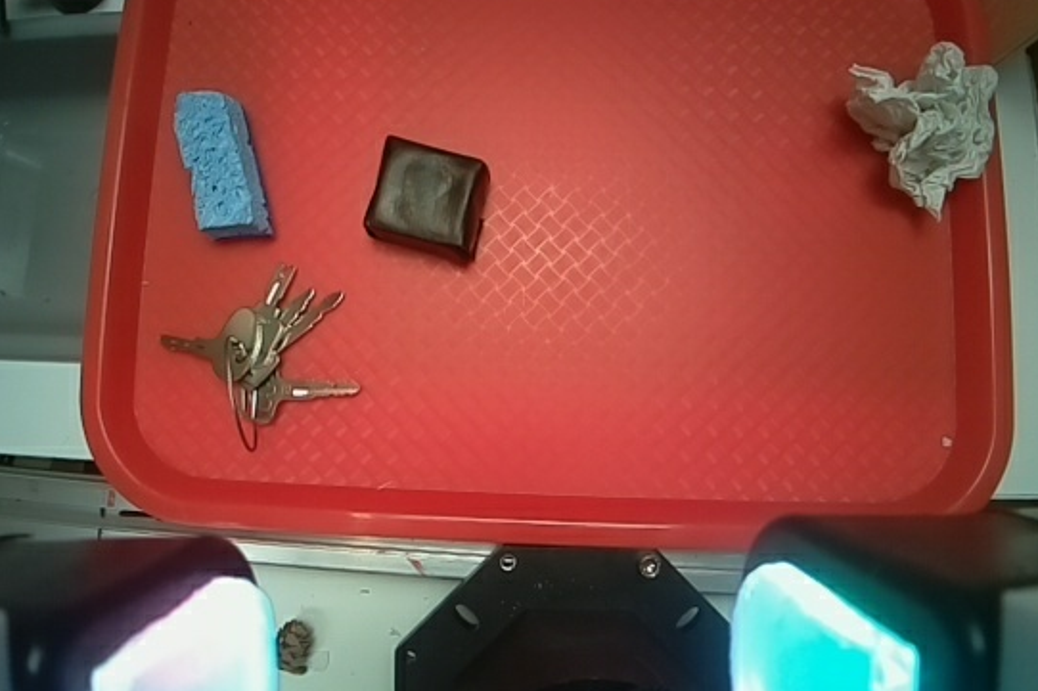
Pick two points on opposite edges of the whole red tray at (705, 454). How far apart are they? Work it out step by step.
True size ≈ 42.0 cm
Edges: (101, 203), (1003, 227)
Size in the image = √((1003 − 101)² + (227 − 203)²) = 902 px
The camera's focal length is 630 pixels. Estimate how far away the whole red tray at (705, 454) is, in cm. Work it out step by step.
Distance = focal length × true size ÷ size in the image = 630 × 42.0 ÷ 902 = 29.3 cm
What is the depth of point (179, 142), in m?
0.303
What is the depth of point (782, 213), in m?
0.291
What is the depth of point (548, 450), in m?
0.286
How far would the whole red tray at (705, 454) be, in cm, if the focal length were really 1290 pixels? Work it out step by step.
Distance = focal length × true size ÷ size in the image = 1290 × 42.0 ÷ 902 = 60.1 cm
